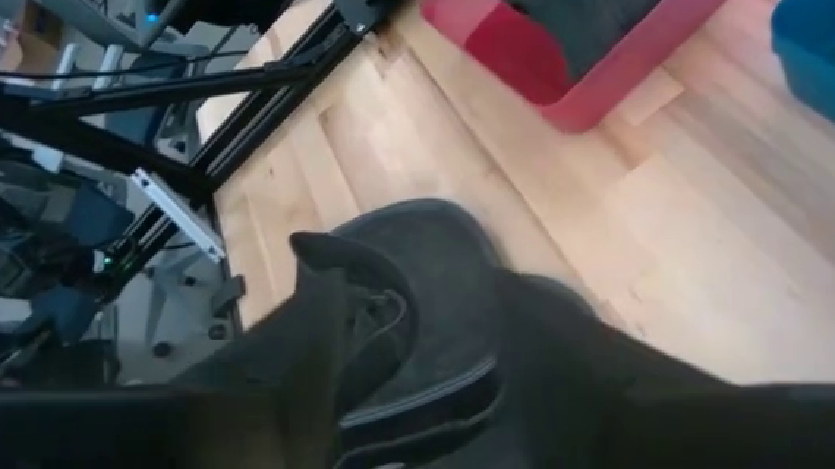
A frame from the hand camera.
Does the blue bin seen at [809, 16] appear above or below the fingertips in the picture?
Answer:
above
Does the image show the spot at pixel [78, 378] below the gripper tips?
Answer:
yes
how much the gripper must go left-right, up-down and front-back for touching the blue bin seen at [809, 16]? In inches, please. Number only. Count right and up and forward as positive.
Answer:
9.1, 2.5, 7.4
